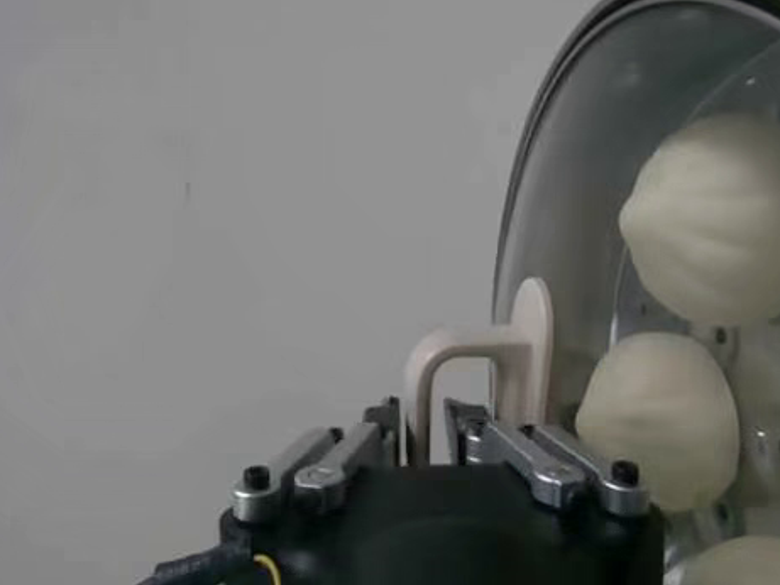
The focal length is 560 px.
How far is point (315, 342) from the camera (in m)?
0.508
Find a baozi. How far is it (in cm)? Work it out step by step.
Location: (725, 208)
Opposite edges: (723, 115), (723, 323)
Apparent span = 323 - 115 = 208 px
Physical span ≈ 7.3 cm
Distance from the camera = focal length × physical span / apparent span = 560 × 7.3 / 208 = 19.7 cm
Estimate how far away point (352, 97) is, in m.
0.504
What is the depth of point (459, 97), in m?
0.510
